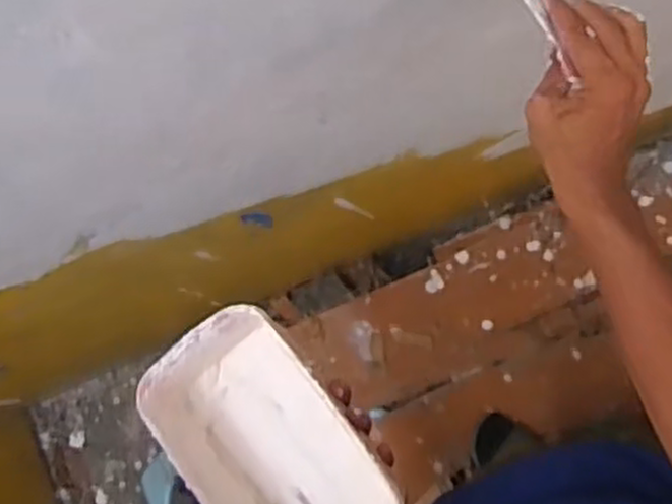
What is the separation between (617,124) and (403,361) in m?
0.952

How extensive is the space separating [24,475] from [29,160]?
1035 millimetres

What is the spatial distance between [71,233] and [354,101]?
29.1cm

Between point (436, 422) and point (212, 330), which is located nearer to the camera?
point (212, 330)

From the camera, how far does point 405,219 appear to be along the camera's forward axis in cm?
146.7

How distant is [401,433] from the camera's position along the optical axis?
4.532 feet

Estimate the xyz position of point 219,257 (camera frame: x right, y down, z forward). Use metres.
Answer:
(-0.190, 0.009, 1.307)

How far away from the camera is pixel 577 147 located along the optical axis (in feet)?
1.656

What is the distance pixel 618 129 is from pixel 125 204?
44.8cm

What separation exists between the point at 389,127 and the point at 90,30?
40.0cm

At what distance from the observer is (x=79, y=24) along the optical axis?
1.477ft

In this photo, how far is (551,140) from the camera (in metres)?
0.517

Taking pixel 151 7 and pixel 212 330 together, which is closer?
pixel 151 7

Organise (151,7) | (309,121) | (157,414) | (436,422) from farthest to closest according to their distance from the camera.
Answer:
(436,422), (309,121), (157,414), (151,7)

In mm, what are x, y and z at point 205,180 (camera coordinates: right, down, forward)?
(-123, -68, 762)

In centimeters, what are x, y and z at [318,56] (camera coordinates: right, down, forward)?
(-1.2, -15.0, 61.2)

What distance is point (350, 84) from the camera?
2.256 ft

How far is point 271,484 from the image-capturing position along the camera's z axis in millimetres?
585

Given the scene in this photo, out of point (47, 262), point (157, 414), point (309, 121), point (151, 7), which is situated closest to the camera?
point (151, 7)

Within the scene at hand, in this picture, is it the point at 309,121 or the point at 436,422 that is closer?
the point at 309,121

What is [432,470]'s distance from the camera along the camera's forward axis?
1.395 metres

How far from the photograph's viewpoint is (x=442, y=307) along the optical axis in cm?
143.8

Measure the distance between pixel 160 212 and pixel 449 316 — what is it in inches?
30.24
